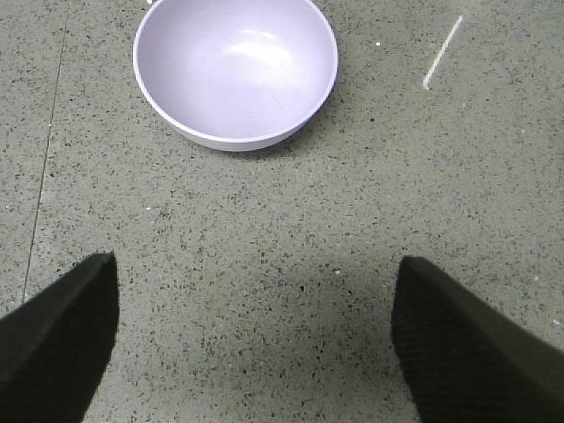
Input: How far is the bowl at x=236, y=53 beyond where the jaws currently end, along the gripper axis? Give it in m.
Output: 0.281 m.
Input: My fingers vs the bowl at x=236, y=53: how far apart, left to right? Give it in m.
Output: 0.015 m left.
